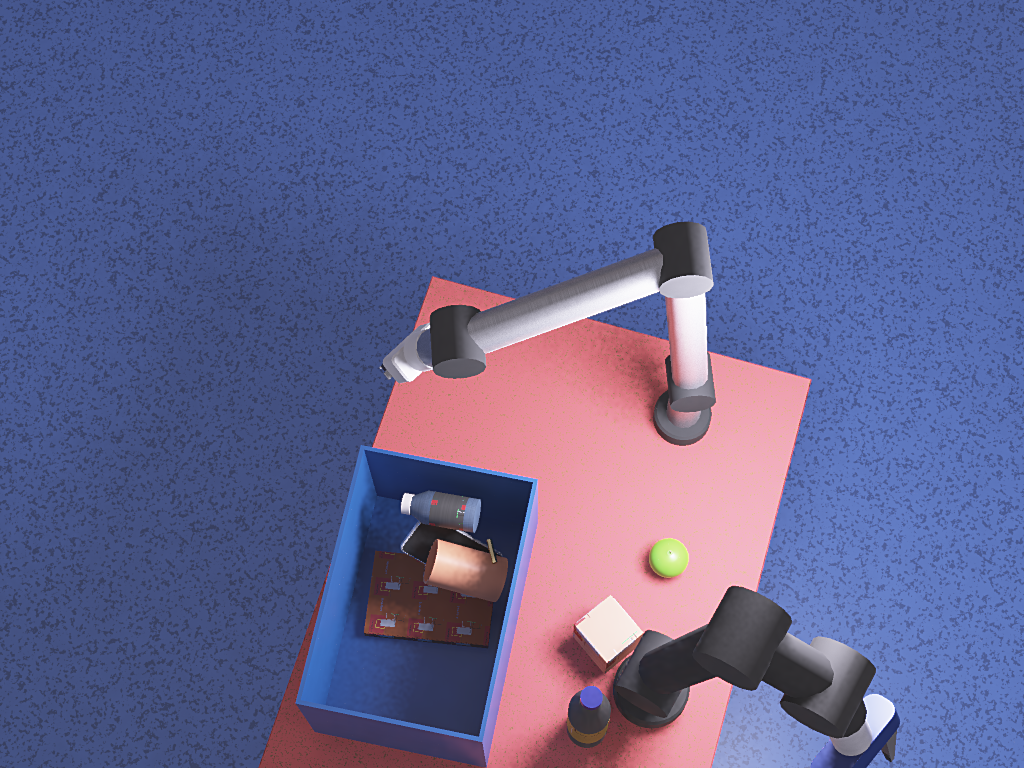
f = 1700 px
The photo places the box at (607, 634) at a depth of 2.49m.
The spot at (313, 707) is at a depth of 2.31m.
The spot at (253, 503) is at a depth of 3.44m.
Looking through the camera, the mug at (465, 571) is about 2.46m away.
